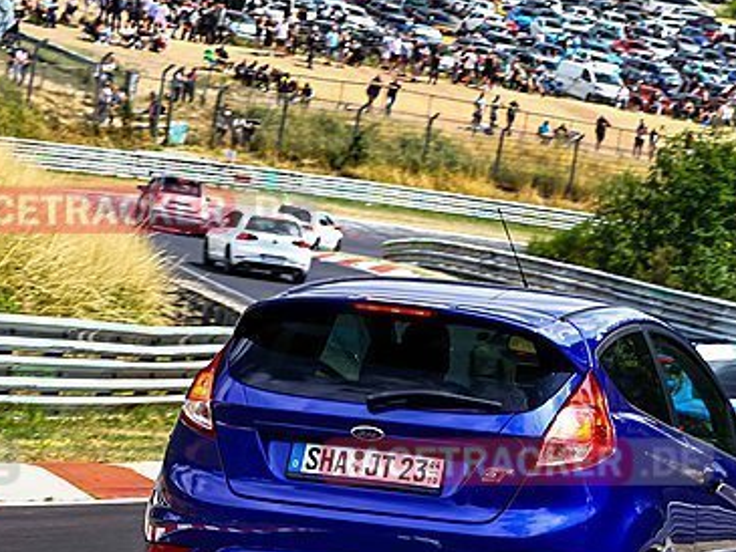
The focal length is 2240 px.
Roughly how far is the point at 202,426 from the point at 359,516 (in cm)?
72

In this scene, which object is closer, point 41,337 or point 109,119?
point 41,337

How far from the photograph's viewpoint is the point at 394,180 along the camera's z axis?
7096cm

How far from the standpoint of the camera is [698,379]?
30.4ft

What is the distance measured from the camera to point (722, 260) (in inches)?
1740

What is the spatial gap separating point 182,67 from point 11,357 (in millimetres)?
59169

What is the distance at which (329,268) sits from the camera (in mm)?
46222

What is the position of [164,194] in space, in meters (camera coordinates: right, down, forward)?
(-4.23, -1.70, 47.07)

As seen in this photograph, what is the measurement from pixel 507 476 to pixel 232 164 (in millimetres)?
57958

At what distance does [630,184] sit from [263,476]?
131 feet

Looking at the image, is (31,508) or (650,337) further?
(31,508)

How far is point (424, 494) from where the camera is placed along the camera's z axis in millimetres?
7655

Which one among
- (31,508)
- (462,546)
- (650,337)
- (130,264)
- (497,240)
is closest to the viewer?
(462,546)

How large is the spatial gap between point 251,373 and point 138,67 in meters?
66.6

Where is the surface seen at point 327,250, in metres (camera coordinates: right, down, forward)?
(-0.88, -0.55, 49.39)

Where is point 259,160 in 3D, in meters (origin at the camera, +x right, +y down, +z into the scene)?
(-3.32, -3.54, 68.86)

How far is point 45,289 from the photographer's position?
2094cm

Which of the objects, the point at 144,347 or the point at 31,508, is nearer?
the point at 31,508

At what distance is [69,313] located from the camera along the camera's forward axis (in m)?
21.0

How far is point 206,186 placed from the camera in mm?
60257

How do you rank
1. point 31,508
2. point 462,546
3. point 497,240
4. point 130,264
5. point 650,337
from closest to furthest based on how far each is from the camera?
point 462,546 → point 650,337 → point 31,508 → point 130,264 → point 497,240

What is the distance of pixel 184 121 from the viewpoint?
68815 mm

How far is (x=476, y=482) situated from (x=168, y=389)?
516 inches
